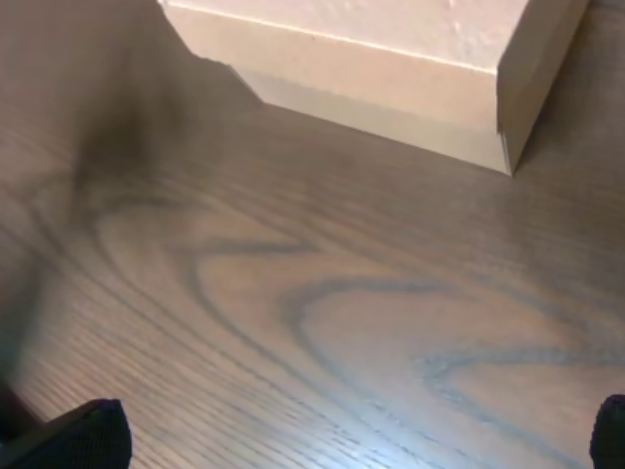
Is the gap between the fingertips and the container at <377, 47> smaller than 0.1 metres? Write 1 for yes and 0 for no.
0
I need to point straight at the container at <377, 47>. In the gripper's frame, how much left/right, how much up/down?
right 0.008 metres, then up 0.066 metres
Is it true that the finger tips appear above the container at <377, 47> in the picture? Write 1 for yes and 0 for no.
0
